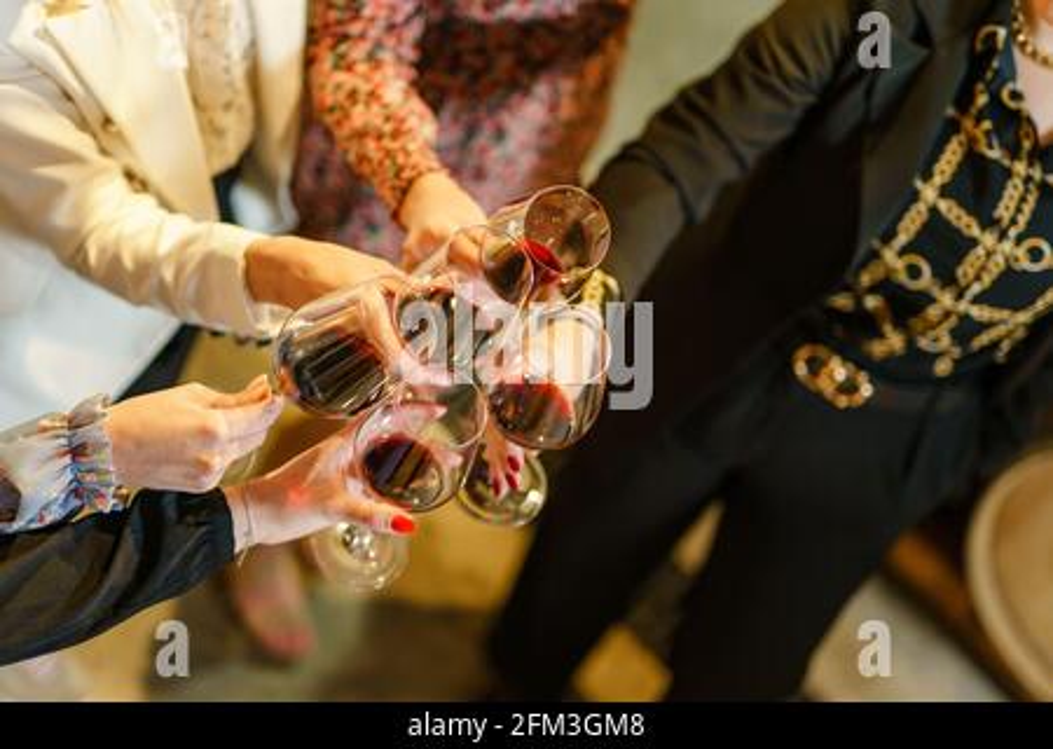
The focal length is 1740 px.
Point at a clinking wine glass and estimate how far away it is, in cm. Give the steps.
Pixel: (537, 406)
Endpoints: (490, 520), (579, 307)
Size in the image = sqrt((579 - 490)^2 + (520 - 307)^2) = 231 px
True size: about 17.0 cm
Depth = focal length * true size / size in the image = 1740 * 17.0 / 231 = 128.1 cm
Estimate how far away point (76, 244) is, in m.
1.299
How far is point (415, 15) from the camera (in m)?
1.422
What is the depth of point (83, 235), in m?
1.296
